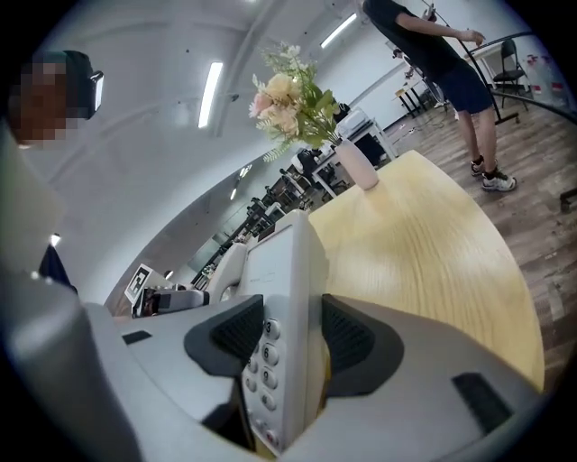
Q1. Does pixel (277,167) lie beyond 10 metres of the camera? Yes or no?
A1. No.

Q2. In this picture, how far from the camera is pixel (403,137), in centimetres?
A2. 227.4 centimetres.

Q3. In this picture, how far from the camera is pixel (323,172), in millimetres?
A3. 2639 millimetres.

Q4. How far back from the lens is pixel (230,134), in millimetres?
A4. 3885 millimetres.

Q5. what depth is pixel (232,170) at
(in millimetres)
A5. 3630 millimetres.

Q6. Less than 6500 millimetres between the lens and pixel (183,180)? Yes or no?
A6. Yes.

